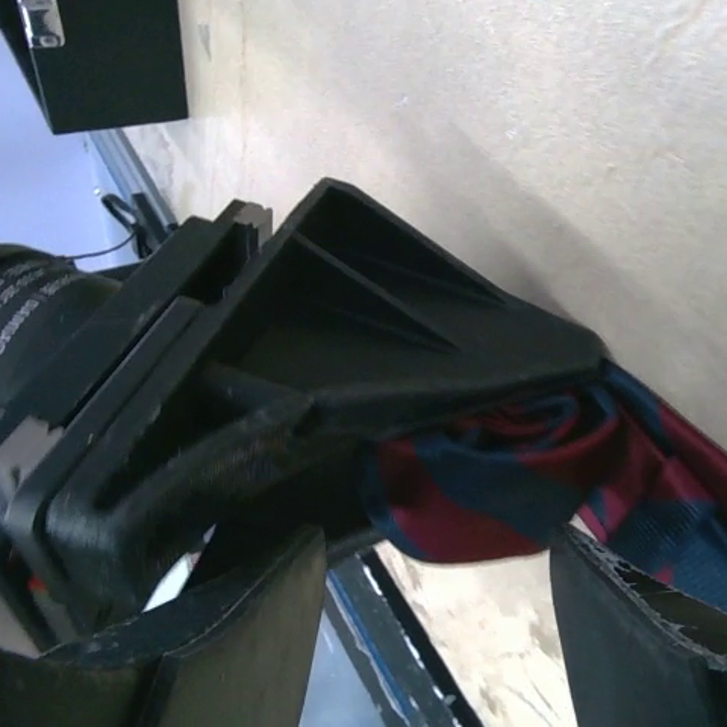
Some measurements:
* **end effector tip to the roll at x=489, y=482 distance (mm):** 21
